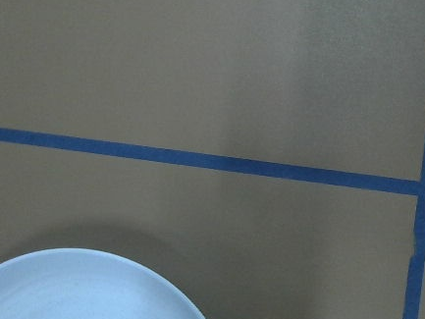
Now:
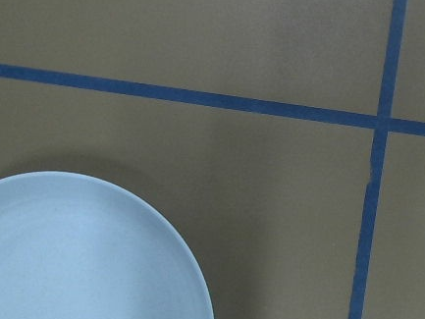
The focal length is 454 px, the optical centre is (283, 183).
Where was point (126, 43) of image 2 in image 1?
[150, 107]
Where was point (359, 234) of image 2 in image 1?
[403, 312]
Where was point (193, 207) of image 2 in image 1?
[221, 281]
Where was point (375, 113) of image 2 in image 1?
[418, 178]
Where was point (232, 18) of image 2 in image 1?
[261, 78]
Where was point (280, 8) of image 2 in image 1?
[312, 67]
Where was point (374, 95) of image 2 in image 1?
[416, 159]
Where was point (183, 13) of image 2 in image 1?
[209, 74]
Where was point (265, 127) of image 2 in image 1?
[297, 194]
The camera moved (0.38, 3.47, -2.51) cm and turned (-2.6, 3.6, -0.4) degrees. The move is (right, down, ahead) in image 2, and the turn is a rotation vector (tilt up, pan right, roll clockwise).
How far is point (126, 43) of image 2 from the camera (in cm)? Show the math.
Same point in image 1: (150, 107)
Lens distortion: small
Without the rotation = (150, 107) rotated by (2.6, -3.6, 0.4) degrees = (118, 83)
Disparity in y = 83 − 43 = 40 px
Pixels from centre = 83 − 183 = -100 px
Depth = (focal length × move down − pixels from centre × move ahead) ÷ disparity = (454 × 3.47 − (-100) × (-2.51)) ÷ 40 = (1575.38 − 251) ÷ 40 = 1324.38 ÷ 40 = 33.1 cm
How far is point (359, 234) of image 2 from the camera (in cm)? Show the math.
Same point in image 1: (403, 312)
Lens distortion: small
Without the rotation = (403, 312) rotated by (2.6, -3.6, 0.4) degrees = (371, 289)
Disparity in y = 289 − 234 = 55 px
Pixels from centre = 289 − 183 = 106 px
Depth = (focal length × move down − pixels from centre × move ahead) ÷ disparity = (454 × 3.47 − 106 × (-2.51)) ÷ 55 = (1575.38 − (-266.06)) ÷ 55 = 1841.44 ÷ 55 = 33.5 cm
